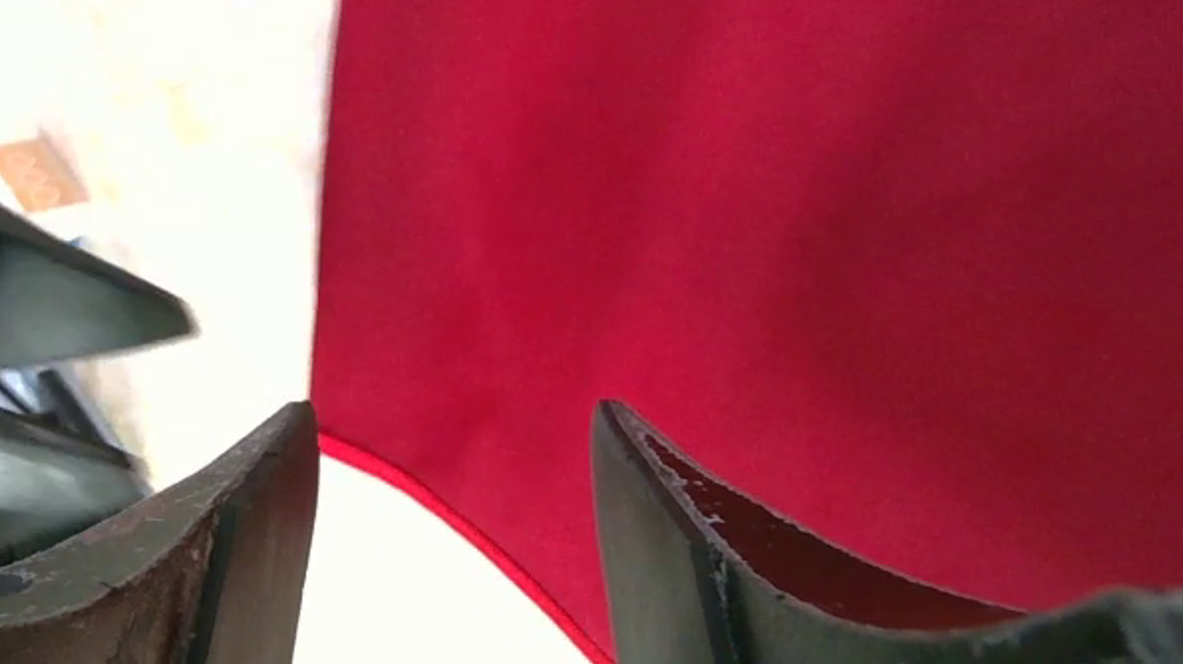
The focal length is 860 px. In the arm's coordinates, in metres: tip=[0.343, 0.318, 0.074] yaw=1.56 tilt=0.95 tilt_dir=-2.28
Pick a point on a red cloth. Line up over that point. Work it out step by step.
Red cloth: pixel (826, 164)
Going straight down, the gripper lands at: (643, 341)
Gap right in the picture ≈ 0.037 m
Gap up in the picture ≈ 0.043 m
Picture right, in the arm's axes = (cos(yaw), sin(yaw)) = (cos(1.56), sin(1.56)) = (0.011, 1.000)
Picture up, in the arm's axes = (-sin(yaw), cos(yaw)) = (-1.000, 0.011)
Move = gap right · picture right + gap up · picture up = 0.037 · (0.011, 1.000) + 0.043 · (-1.000, 0.011) = (-0.043, 0.037) m
New position = tip + move = (0.343, 0.318) + (-0.043, 0.037) = (0.300, 0.355) m
Distance to move = √((-0.043)² + 0.037²) = 0.057 m
Already lined up (within 0.02 m)? 0.057 ≥ 0.02, so no
